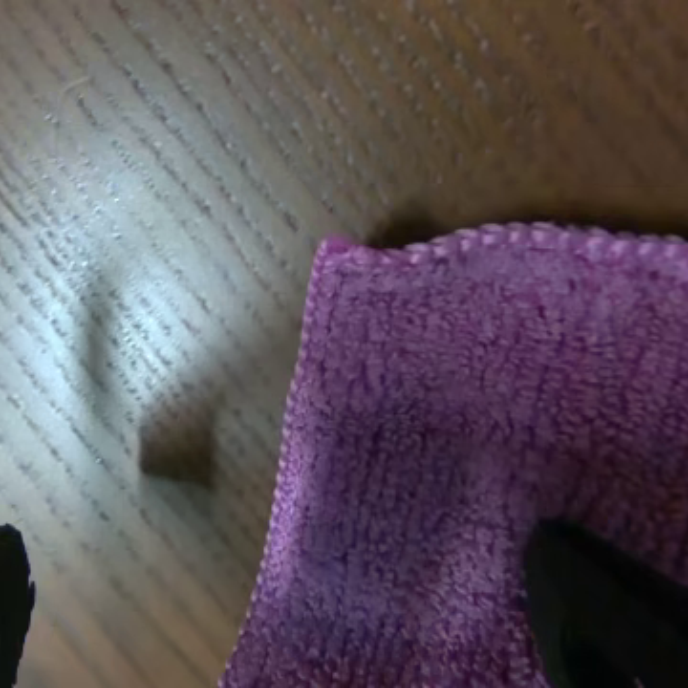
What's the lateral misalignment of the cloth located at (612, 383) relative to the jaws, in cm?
4.7 cm right.
